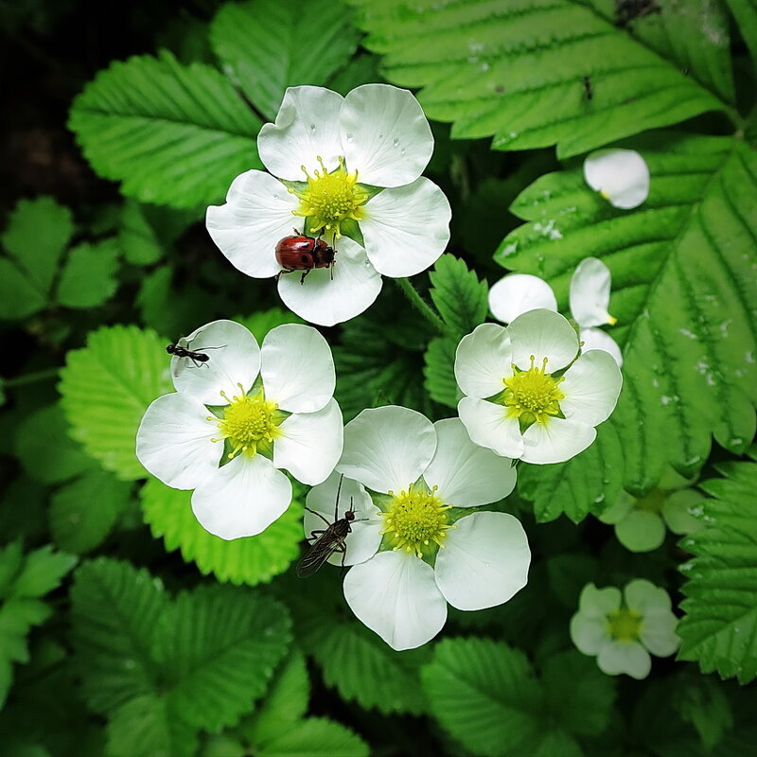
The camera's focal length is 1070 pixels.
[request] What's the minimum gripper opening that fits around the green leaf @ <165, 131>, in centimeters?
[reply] It measures about 1.5 cm.
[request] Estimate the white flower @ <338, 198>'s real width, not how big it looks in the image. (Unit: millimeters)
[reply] I'd put it at 19 mm.
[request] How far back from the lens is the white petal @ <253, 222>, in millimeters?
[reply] Roughly 84 mm from the viewpoint.
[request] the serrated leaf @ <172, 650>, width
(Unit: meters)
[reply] I'd put it at 0.022 m.
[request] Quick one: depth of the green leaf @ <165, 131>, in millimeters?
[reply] I'd estimate 114 mm.
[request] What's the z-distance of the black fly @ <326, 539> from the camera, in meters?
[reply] Roughly 0.080 m from the viewpoint.
